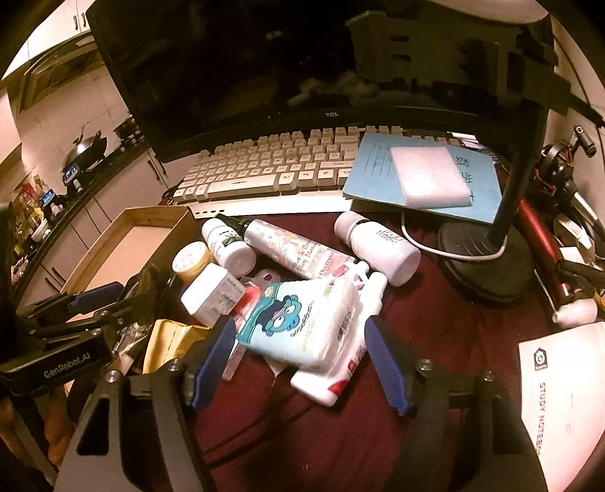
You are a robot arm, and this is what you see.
- pixel (455, 288) distance to camera: 6.3 inches
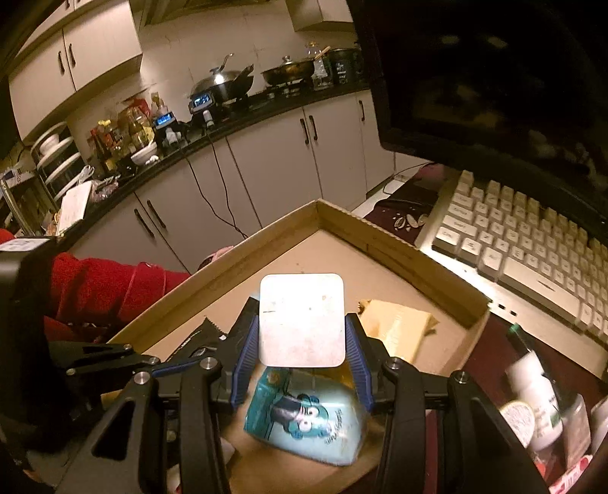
- pixel (318, 355) distance to camera: 4.2 inches
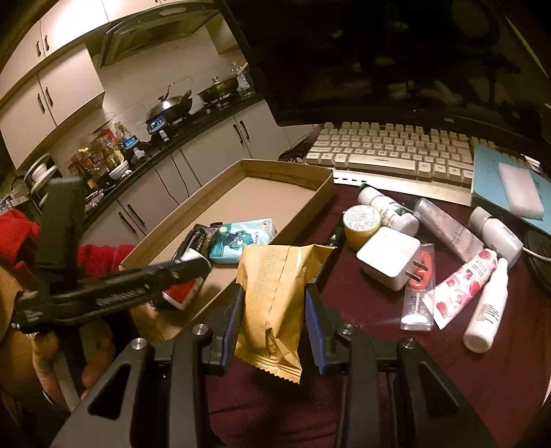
- pixel (246, 116) distance to camera: 44.5 inches
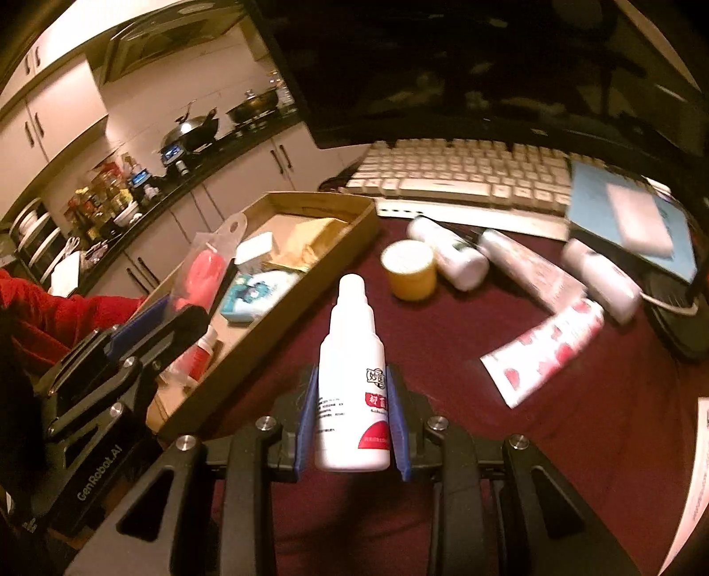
- pixel (466, 414) distance to camera: 5.8 inches
